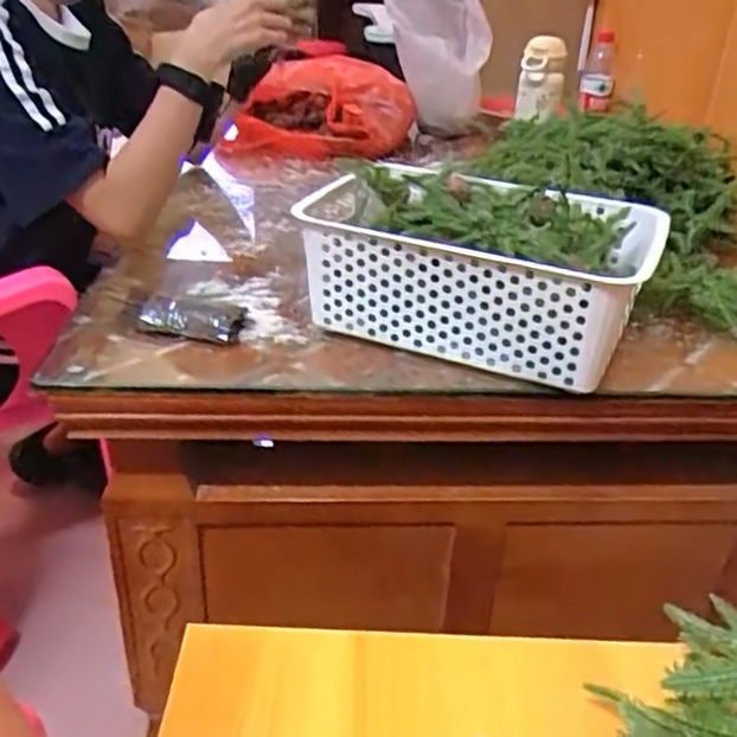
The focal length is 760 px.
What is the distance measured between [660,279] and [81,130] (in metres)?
0.662

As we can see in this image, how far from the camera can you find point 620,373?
0.714 m

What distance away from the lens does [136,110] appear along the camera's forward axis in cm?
104.1

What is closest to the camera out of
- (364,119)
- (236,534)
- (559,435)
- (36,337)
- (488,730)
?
(488,730)

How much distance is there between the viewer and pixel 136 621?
82.9 centimetres

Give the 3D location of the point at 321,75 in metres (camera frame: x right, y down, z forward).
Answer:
(-0.089, -0.555, 1.447)

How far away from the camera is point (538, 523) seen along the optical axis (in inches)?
30.74

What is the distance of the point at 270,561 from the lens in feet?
2.596

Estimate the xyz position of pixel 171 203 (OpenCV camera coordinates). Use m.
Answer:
(-0.279, -0.233, 1.079)

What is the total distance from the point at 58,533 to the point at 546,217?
112.9 centimetres

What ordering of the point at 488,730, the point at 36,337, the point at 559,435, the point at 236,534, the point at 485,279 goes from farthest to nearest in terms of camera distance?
the point at 36,337, the point at 236,534, the point at 559,435, the point at 485,279, the point at 488,730

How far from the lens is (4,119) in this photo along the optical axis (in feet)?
2.756

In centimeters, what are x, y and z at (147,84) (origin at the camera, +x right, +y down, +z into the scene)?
(-31.6, -40.5, 109.1)

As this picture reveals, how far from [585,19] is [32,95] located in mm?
1481

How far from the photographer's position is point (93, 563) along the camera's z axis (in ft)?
4.670

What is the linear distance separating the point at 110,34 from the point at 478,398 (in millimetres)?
793

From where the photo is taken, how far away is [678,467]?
795 millimetres

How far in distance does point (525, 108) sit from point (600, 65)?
18.46 inches

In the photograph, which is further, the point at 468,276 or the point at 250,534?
the point at 250,534

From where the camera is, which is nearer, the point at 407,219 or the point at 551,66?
the point at 407,219

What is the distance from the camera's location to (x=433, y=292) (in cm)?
66.1

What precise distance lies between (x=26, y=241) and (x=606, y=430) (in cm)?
69.7

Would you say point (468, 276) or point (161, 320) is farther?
point (161, 320)
